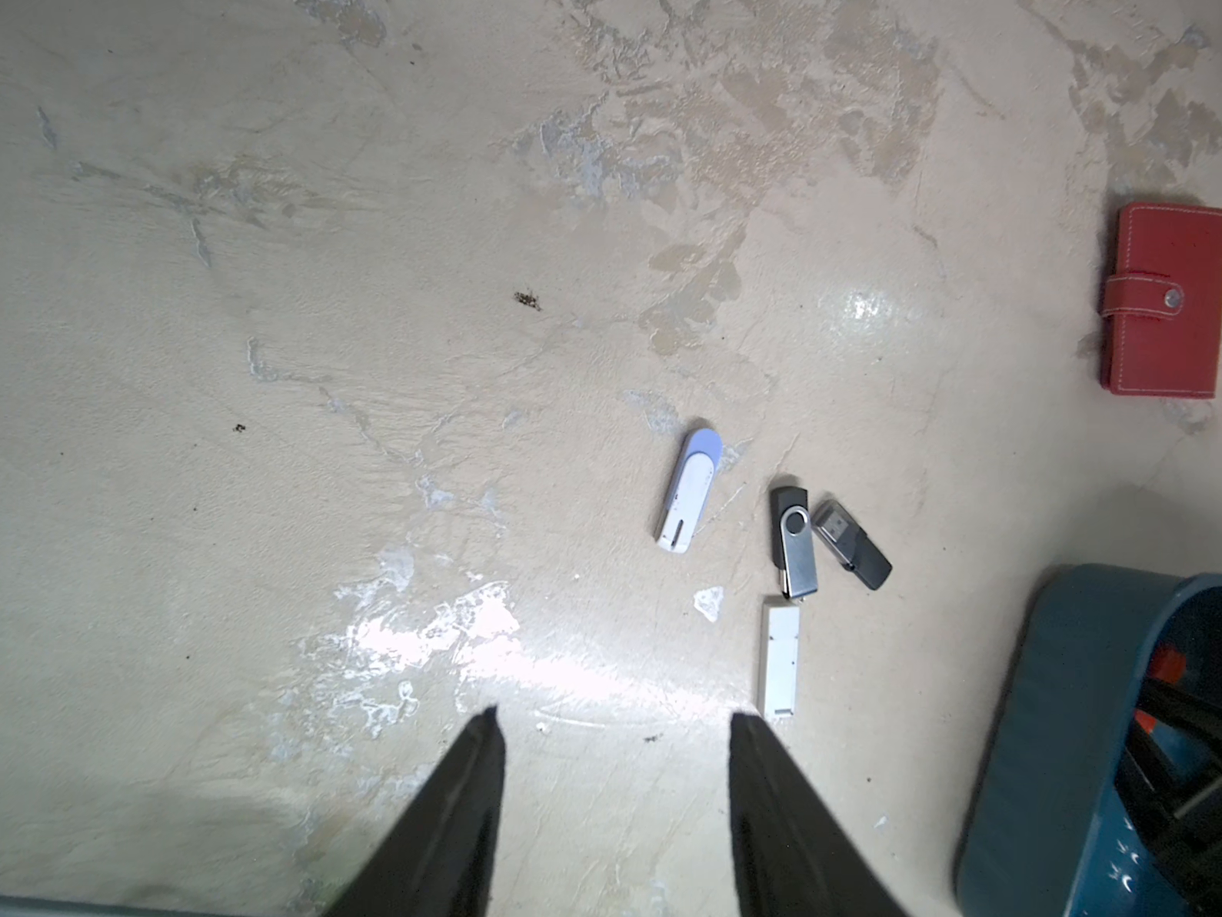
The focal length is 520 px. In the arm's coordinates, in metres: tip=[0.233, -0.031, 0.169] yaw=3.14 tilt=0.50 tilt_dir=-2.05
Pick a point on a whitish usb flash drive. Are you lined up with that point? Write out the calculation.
Whitish usb flash drive: at (698, 463)
Going straight down, the gripper lands at: (549, 554)
Gap right in the image ≈ 0.073 m
Gap up in the image ≈ 0.040 m
Image right, in the arm's axes = (cos(yaw), sin(yaw)) = (cos(3.14), sin(3.14)) = (-1.000, 0.002)
Image up, in the arm's axes = (-sin(yaw), cos(yaw)) = (-0.002, -1.000)
Move = gap right * image right + gap up * image up = 0.073 * (-1.000, 0.002) + 0.040 * (-0.002, -1.000) = (-0.073, -0.040) m
Target = tip + move = (0.233, -0.031) + (-0.073, -0.040) = (0.160, -0.071) m
Distance to move = sqrt((-0.073)^2 + (-0.040)^2) = 0.083 m
Lined up (within 0.02 m)? 0.083 >= 0.02, so no
